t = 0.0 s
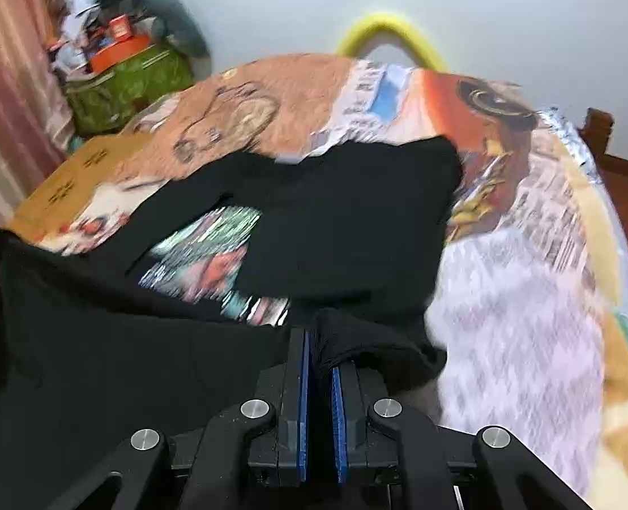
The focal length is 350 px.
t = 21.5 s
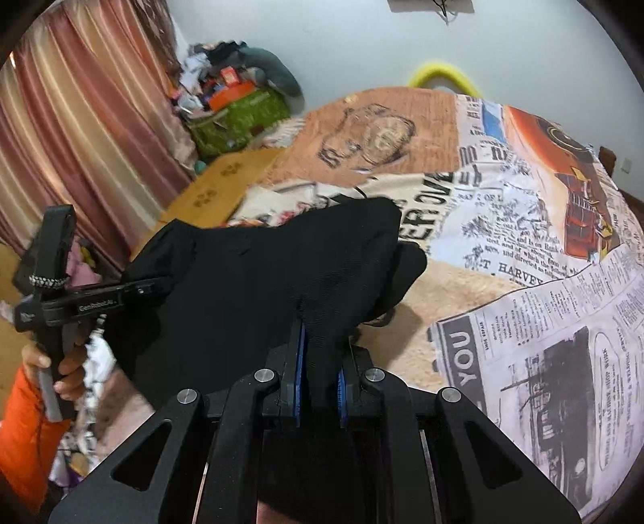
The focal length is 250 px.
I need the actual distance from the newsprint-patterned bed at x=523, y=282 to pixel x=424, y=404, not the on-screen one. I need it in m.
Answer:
0.159
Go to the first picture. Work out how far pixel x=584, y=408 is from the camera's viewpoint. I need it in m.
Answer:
0.147
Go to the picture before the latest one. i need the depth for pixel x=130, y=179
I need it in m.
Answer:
0.570
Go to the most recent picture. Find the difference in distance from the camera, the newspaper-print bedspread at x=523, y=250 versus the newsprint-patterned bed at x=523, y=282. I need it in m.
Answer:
0.023
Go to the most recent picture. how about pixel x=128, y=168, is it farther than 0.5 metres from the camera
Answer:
Yes
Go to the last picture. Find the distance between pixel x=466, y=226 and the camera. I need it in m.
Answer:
0.212
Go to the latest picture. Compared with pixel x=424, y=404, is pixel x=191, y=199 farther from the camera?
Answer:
Yes
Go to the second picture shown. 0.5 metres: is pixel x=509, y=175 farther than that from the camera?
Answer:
No
